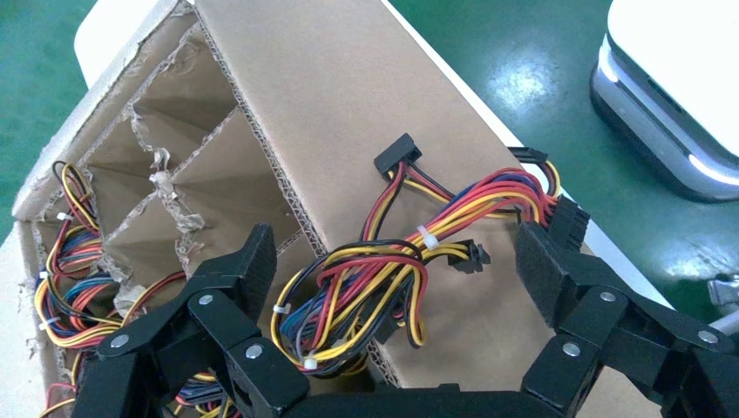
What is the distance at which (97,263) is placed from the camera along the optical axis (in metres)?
0.290

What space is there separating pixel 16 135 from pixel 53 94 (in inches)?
13.17

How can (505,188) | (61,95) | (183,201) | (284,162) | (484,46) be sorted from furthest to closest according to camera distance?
(61,95), (484,46), (183,201), (284,162), (505,188)

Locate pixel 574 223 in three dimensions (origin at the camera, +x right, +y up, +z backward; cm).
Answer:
(10.5, -0.5, -19.3)

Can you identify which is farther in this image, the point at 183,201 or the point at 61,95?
the point at 61,95

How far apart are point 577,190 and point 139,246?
38.56 inches

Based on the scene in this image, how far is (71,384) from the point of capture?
28.2cm

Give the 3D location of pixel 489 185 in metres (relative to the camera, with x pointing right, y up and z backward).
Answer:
(0.049, 0.011, -0.156)

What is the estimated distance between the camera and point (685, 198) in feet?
2.858

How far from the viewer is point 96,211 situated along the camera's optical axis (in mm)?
298

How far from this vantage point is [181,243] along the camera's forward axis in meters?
0.243

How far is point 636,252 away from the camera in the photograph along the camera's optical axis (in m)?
0.896

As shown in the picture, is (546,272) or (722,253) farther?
(722,253)

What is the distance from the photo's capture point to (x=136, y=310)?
0.271m

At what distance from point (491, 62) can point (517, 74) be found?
87mm

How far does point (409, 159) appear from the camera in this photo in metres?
0.194

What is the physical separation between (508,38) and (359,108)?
1.055m
